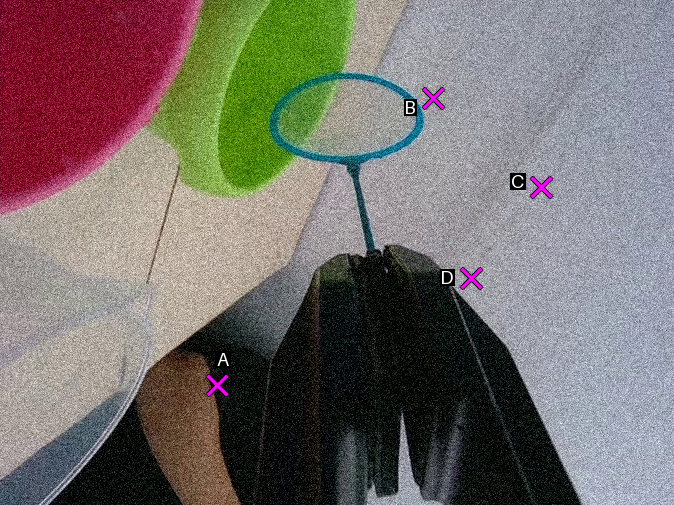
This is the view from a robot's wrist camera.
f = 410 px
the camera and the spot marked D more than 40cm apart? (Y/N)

Y.

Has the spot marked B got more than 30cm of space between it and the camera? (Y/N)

Y.

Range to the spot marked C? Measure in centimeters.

55.9

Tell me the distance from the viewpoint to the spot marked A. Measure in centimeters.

63.0

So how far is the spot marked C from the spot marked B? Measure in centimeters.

19.3

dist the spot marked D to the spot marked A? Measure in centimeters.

42.2

